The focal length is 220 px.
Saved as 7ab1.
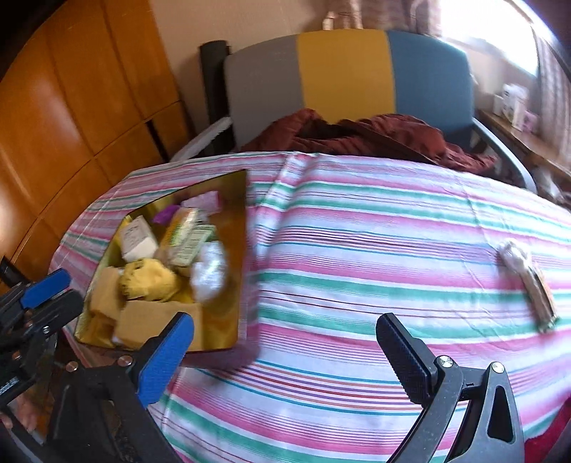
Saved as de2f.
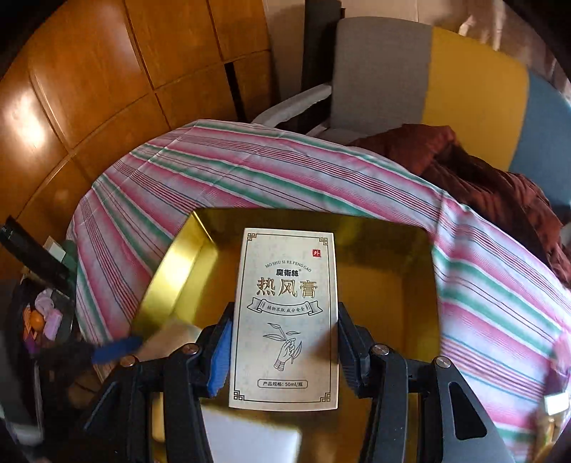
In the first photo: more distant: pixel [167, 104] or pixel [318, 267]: Pixel [167, 104].
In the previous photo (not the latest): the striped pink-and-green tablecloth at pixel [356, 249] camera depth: 25.9 cm.
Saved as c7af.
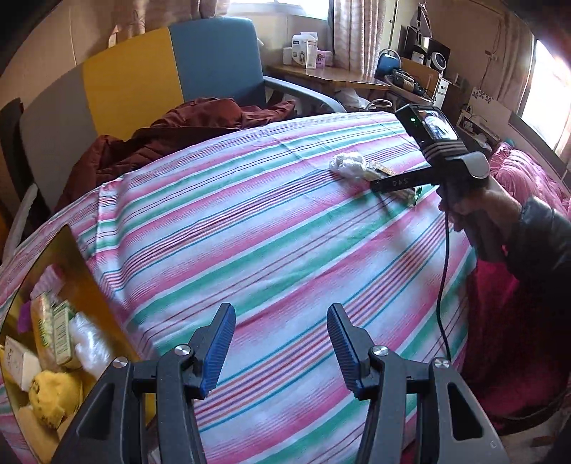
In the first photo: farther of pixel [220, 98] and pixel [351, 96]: Pixel [220, 98].
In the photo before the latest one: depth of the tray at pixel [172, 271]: 23.4 cm.
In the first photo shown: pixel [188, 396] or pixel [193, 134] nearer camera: Pixel [188, 396].
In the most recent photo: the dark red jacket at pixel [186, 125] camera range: 43.6 cm.
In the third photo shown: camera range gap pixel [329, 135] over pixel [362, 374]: 34.8 cm.
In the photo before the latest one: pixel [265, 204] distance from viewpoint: 31.8 cm.
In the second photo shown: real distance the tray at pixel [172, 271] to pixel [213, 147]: 35.1 cm.
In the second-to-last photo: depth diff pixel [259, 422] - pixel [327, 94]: -56.4 cm.
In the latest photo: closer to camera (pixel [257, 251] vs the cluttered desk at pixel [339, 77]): Pixel [257, 251].
